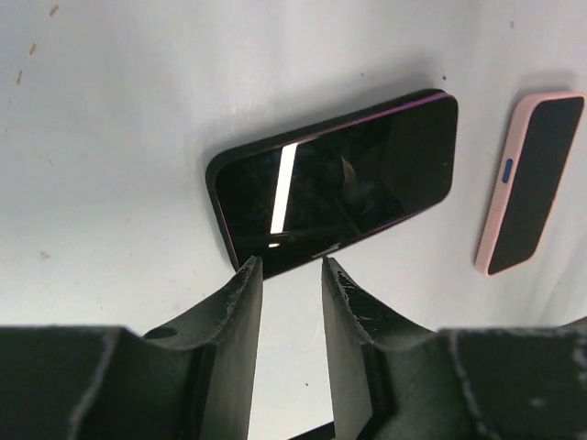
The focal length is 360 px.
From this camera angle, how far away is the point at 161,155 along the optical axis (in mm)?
161

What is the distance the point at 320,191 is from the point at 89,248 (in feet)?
0.383

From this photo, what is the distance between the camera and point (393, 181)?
8.54 inches

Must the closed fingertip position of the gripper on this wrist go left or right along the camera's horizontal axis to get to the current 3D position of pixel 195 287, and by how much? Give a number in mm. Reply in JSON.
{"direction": "left", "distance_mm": 54}

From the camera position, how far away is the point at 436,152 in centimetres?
22.0

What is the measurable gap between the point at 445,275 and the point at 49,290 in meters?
0.275

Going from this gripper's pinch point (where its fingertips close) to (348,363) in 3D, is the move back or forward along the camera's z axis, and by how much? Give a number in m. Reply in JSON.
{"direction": "back", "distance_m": 0.081}

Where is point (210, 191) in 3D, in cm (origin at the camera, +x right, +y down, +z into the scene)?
(-4.1, -1.5, 17.1)

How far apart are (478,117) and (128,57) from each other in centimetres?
21.6

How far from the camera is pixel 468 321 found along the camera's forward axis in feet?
1.142

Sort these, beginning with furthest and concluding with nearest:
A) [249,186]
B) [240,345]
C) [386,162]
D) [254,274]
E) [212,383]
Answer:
[386,162], [249,186], [254,274], [240,345], [212,383]

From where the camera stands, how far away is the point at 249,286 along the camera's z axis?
11.1cm

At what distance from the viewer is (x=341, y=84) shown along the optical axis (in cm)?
18.8

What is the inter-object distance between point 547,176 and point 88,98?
1.045 ft

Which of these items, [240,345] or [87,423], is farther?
[240,345]

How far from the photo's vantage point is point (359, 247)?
0.241 meters

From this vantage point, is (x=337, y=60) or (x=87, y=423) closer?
(x=87, y=423)

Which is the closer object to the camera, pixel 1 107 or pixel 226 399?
pixel 226 399

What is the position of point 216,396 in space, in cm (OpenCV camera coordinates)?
(-1.4, 3.0, 6.2)

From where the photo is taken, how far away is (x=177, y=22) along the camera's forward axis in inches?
5.65

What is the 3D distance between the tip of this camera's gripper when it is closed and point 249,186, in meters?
0.050

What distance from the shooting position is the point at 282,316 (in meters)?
0.235

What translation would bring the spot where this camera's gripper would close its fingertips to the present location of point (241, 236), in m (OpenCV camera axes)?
(-0.027, -0.010, 0.038)

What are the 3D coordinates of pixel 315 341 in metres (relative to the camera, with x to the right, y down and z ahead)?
(0.014, 0.086, 0.260)

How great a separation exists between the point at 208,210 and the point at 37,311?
90 millimetres

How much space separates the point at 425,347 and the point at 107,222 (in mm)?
159

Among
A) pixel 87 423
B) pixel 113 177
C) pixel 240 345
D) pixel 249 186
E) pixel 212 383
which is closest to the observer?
pixel 87 423
